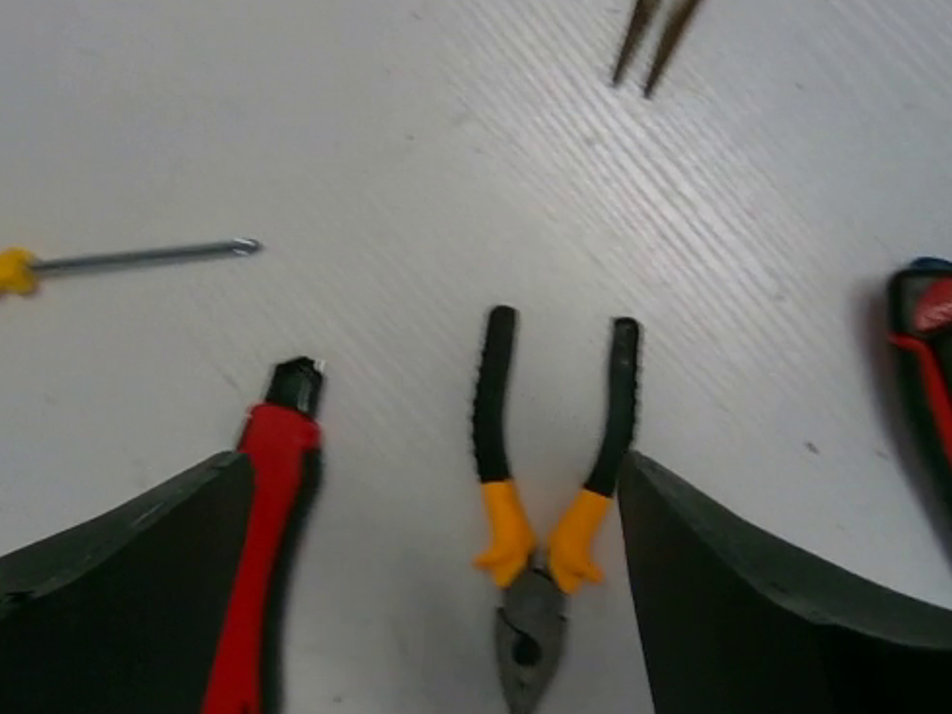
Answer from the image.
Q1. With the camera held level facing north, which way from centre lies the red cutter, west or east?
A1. west

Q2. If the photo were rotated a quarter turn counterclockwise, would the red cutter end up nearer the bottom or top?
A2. bottom

